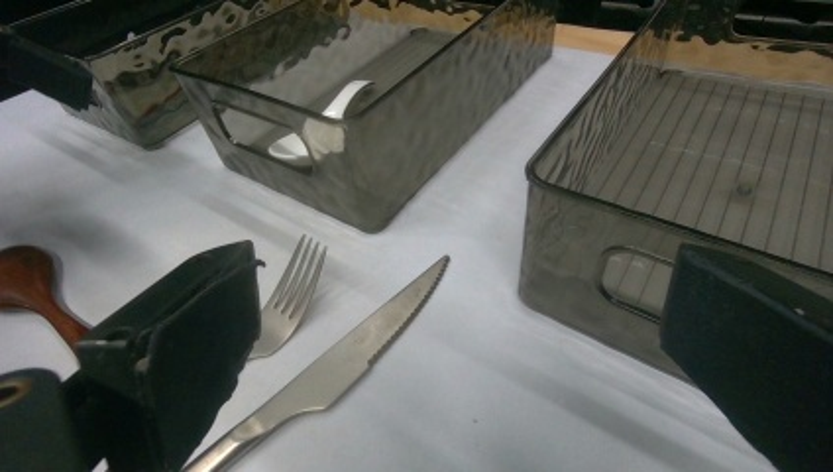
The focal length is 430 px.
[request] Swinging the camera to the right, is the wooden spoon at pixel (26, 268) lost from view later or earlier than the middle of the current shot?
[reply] Earlier.
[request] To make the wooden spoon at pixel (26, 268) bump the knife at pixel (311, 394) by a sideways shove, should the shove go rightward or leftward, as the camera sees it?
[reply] Rightward.
